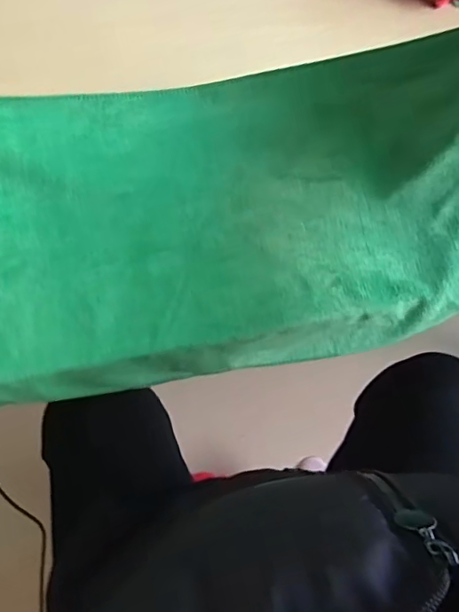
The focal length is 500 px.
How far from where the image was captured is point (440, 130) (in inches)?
18.80

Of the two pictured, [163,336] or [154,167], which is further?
[154,167]

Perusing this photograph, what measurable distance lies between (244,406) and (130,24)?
84.1cm

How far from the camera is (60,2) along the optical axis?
66.2cm

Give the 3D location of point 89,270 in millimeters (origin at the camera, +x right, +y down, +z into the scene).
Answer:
(-132, -36, 464)

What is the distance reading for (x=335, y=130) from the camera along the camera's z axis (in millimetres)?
515

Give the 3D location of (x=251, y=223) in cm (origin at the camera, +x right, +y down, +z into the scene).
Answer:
(2.2, -8.6, 50.7)

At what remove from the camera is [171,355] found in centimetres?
45.9

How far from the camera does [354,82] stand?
0.496 metres

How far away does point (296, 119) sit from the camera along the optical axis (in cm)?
51.8

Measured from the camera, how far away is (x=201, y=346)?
464 mm

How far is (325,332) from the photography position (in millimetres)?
507

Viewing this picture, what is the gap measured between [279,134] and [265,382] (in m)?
0.781

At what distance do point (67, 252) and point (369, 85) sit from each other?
0.338m

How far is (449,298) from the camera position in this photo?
1.647ft

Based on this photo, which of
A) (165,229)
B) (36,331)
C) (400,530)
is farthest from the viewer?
(165,229)

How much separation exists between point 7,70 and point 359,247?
516mm

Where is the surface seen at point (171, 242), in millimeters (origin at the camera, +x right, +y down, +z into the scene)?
(-57, -64, 484)

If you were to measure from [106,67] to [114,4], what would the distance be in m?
0.096

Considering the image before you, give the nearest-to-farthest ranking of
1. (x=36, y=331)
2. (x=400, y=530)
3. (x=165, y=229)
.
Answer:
(x=400, y=530) → (x=36, y=331) → (x=165, y=229)

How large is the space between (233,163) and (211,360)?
20.7 centimetres
